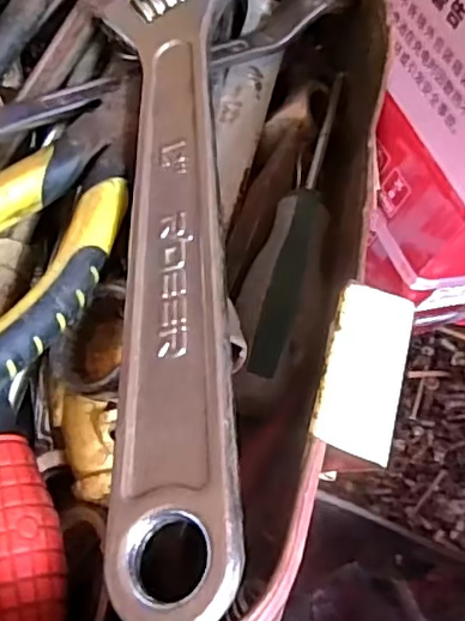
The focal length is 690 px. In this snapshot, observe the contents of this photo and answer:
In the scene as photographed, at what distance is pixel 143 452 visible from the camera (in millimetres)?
167

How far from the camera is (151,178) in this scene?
21.8cm

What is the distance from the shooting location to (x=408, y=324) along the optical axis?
0.647 feet

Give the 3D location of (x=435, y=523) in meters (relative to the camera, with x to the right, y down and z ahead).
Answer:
(0.149, 0.156, 0.520)

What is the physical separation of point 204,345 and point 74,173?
0.288 feet

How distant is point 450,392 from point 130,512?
1.510ft

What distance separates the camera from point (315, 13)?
312mm

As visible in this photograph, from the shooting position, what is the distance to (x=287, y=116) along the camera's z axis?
315 millimetres

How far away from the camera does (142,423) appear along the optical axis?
0.17 metres

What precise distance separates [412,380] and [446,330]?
0.05 meters

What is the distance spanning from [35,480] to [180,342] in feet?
0.20

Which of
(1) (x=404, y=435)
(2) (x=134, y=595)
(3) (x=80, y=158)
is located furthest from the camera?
(1) (x=404, y=435)

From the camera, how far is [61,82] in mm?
280

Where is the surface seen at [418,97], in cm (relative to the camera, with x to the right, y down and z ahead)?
(10.4, -11.9, 38.5)

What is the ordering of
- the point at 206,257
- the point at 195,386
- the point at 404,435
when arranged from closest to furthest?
the point at 195,386 → the point at 206,257 → the point at 404,435

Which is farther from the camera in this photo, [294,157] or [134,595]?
[294,157]

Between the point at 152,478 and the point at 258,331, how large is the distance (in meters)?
0.08

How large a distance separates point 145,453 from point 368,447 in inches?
2.23

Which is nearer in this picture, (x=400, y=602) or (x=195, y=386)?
(x=195, y=386)

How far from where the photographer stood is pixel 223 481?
0.15m

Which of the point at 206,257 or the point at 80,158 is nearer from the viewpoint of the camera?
the point at 206,257

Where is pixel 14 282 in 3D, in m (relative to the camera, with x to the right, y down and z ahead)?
(-0.068, -0.009, 0.210)

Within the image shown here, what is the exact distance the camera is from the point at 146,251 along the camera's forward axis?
201 mm
